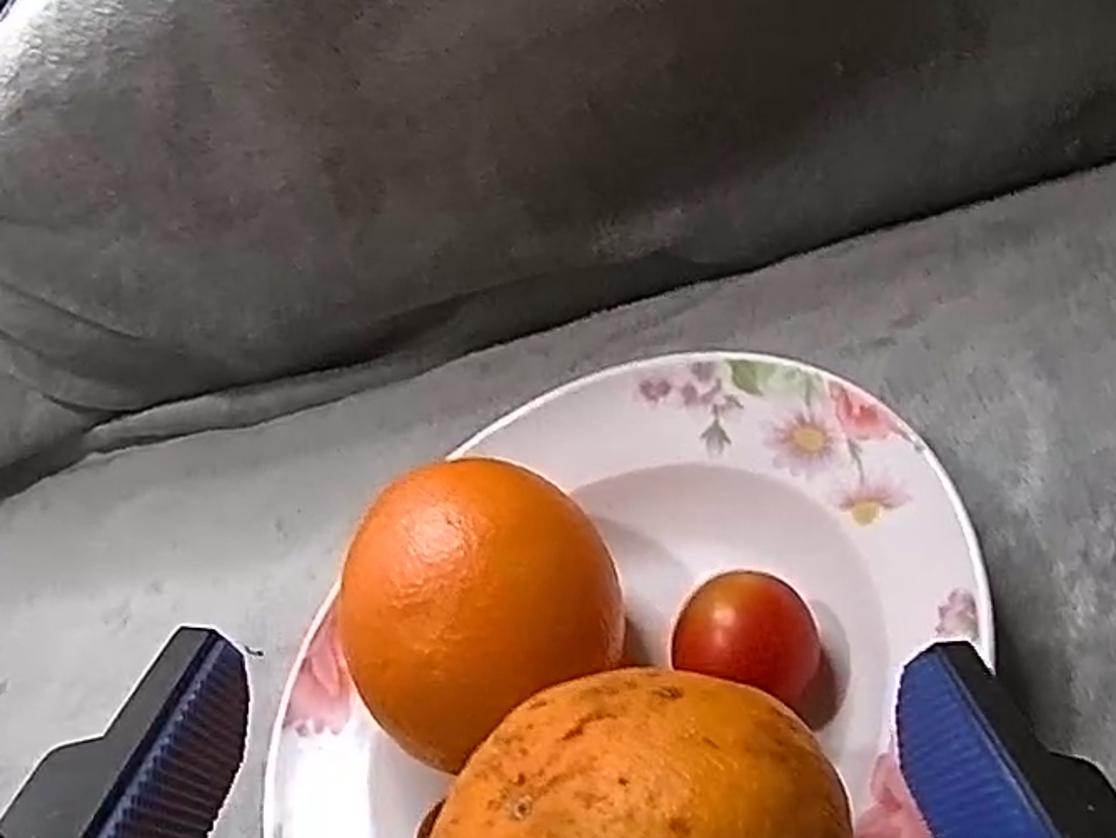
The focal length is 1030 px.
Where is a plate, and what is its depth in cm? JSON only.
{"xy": [728, 459], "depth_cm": 24.9}
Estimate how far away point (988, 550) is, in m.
0.212
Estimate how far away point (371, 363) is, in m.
0.404
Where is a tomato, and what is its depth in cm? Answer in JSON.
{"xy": [746, 625], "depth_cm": 20.2}
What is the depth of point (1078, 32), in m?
0.238
